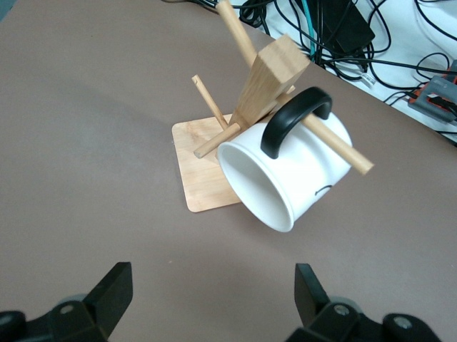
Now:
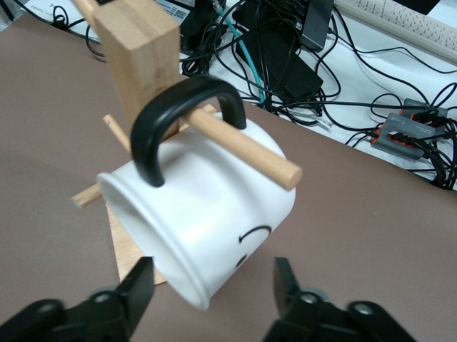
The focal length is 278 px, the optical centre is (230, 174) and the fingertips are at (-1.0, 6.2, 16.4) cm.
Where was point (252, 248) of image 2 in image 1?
[319, 198]
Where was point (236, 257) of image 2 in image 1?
[310, 204]
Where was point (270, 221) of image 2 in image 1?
[333, 182]
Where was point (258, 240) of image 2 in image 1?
[323, 193]
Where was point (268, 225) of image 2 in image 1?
[331, 185]
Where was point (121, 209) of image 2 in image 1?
[226, 162]
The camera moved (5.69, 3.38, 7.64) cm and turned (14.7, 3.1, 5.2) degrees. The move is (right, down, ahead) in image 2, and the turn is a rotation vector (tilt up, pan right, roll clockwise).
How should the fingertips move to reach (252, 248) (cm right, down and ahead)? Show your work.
In image 1: (319, 198)
Lens distortion: small
With the camera's turn undone = (319, 198) rotated by (-14.7, -3.1, -5.2) degrees = (312, 264)
Shift in x = 312 - 252 = 60 px
Pixels from centre = 312 - 230 = 82 px
Depth = (focal length * move right - pixels from centre * move ahead) / shift = (278 * 5.69 - 82 * 7.64) / 60 = (1581.82 - 626.48) / 60 = 955.34 / 60 = 15.9 cm
Right of the camera = (x - centre x) * depth / focal length = (252 - 230) * 15.9 / 278 = 1.3 cm
Down from the camera = (y - centre y) * depth / focal length = (248 - 174) * 15.9 / 278 = 4.2 cm
From the fingertips = (right, down, depth) - fingertips = (1.3, 4.2, 15.9) - (-1.0, 6.2, 16.4) = (2.3, -2.0, -0.5) cm
Would the fingertips close on that exact spot? no
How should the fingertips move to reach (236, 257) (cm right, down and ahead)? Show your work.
In image 1: (310, 204)
Lens distortion: small
With the camera's turn undone = (310, 204) rotated by (-14.7, -3.1, -5.2) degrees = (304, 272)
Shift in x = 304 - 236 = 68 px
Pixels from centre = 304 - 230 = 74 px
Depth = (focal length * move right - pixels from centre * move ahead) / shift = (278 * 5.69 - 74 * 7.64) / 68 = (1581.82 - 565.36) / 68 = 1016.46 / 68 = 14.9 cm
Right of the camera = (x - centre x) * depth / focal length = (236 - 230) * 14.9 / 278 = 0.3 cm
Down from the camera = (y - centre y) * depth / focal length = (257 - 174) * 14.9 / 278 = 4.4 cm
From the fingertips = (right, down, depth) - fingertips = (0.3, 4.4, 14.9) - (-1.0, 6.2, 16.4) = (1.3, -1.8, -1.5) cm
Would the fingertips close on that exact spot? no
